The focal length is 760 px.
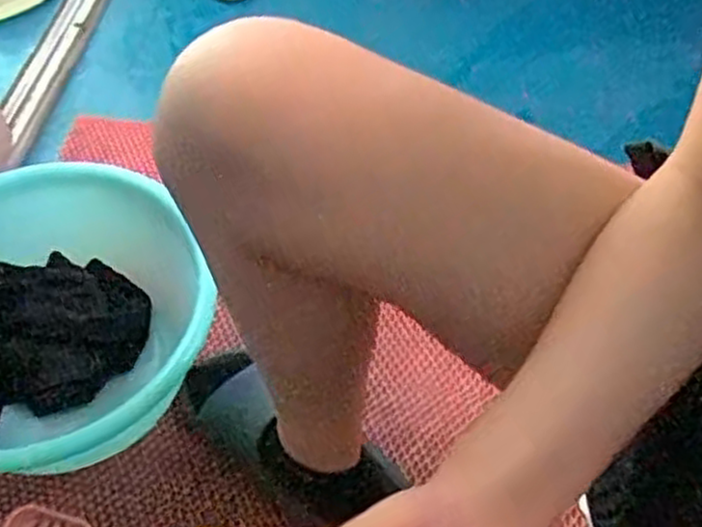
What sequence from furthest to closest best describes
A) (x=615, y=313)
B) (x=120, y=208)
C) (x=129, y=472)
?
(x=120, y=208)
(x=129, y=472)
(x=615, y=313)

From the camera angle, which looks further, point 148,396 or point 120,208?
point 120,208

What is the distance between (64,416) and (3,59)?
54.2 centimetres

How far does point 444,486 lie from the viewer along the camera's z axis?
31.1 cm

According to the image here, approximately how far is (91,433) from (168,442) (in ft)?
0.348

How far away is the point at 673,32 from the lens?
4.207 ft

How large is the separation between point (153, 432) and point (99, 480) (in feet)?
0.203

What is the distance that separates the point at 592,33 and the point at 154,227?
85.5 cm

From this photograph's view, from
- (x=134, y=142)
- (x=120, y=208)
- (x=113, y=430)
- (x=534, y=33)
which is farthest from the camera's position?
(x=534, y=33)

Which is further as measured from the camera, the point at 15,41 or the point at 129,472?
the point at 15,41

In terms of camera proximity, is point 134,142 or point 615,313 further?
point 134,142

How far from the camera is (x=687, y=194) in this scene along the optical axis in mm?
356

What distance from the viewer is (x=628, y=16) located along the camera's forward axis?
4.205 feet

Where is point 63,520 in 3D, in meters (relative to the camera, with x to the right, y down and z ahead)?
(-0.256, 0.228, 0.662)

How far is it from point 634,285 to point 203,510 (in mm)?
487

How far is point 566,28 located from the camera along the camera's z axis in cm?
127.2

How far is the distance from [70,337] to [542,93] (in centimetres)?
89.1

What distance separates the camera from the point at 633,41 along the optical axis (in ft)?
4.177

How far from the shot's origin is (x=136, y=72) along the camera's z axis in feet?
3.400

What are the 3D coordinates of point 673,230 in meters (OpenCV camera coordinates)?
(0.148, -0.016, 0.358)

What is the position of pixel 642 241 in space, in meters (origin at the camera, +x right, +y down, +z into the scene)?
(0.136, -0.010, 0.363)

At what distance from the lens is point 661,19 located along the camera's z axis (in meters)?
1.264

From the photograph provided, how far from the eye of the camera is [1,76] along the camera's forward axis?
0.971m
